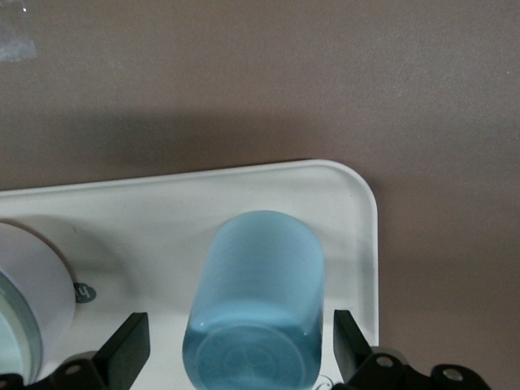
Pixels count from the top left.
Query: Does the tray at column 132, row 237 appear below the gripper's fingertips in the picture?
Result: no
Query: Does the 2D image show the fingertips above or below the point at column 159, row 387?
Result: above
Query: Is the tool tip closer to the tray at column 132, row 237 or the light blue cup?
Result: light blue cup
